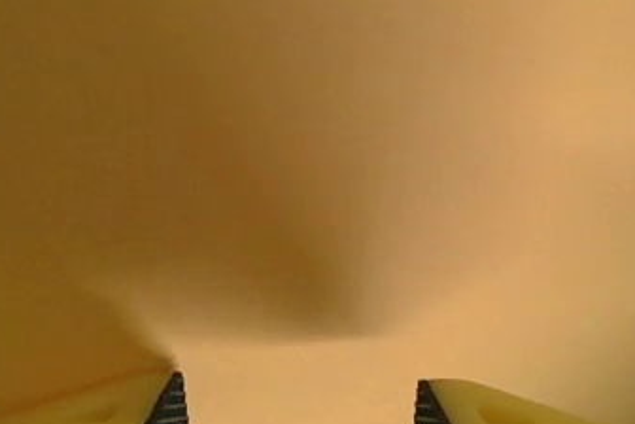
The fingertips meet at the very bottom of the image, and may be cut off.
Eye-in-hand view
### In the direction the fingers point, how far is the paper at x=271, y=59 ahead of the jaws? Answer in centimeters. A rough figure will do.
approximately 2cm

